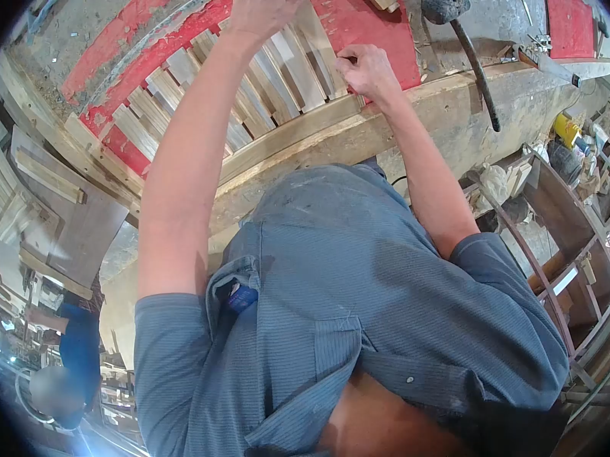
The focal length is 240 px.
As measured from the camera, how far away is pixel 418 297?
171 millimetres

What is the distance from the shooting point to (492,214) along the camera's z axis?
7.169 feet

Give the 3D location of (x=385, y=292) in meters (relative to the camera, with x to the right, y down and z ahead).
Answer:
(0.066, 0.054, 0.181)

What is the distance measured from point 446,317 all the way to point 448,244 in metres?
0.178

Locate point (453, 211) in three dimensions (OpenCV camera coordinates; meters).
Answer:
(0.214, -0.023, 0.289)

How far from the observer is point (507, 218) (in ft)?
4.566

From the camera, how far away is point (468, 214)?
0.925ft

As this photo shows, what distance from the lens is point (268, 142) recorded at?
422 mm

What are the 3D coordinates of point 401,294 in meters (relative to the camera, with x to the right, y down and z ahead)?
(0.079, 0.055, 0.177)

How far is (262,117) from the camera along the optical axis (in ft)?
1.271

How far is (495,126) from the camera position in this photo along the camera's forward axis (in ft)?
1.289

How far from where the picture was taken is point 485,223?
7.661ft

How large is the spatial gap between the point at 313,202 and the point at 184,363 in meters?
0.214

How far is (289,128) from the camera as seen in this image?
408 millimetres

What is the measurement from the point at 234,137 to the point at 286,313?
353 millimetres

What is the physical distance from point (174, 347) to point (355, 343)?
0.144 metres
